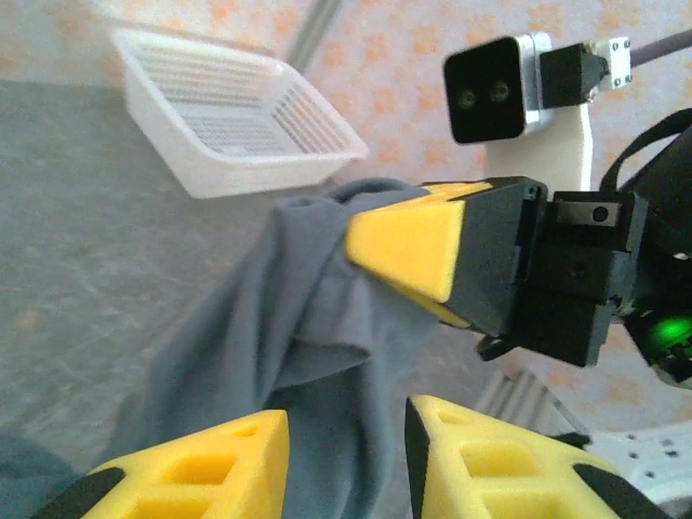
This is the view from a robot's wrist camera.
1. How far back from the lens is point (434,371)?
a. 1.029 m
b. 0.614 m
b. 0.614 m
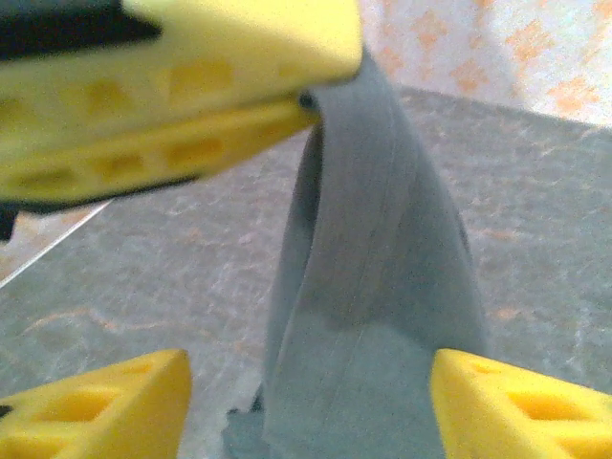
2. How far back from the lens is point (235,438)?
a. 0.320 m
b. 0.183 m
a. 0.320 m
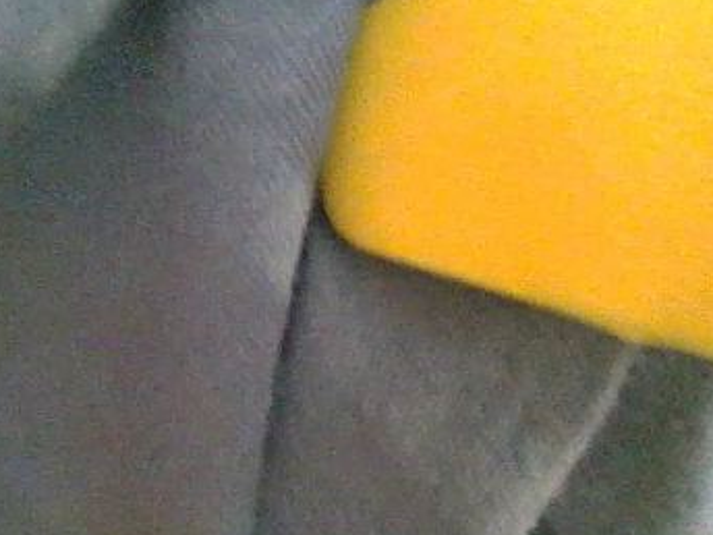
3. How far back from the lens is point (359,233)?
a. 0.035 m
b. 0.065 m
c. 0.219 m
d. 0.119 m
b. 0.065 m
